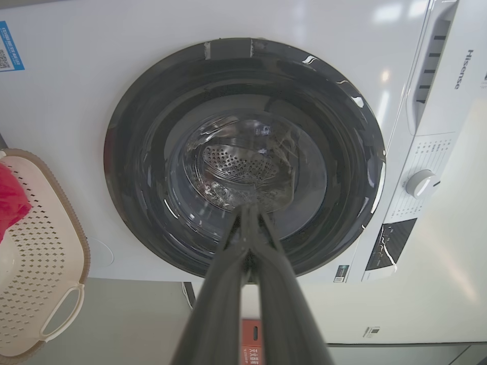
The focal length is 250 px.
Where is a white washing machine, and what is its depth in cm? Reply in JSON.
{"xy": [181, 102], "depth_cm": 38.0}
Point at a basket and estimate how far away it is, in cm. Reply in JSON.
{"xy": [5, 297], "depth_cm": 44.0}
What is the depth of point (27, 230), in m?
0.48
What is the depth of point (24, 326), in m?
0.40
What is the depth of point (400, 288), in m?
1.08
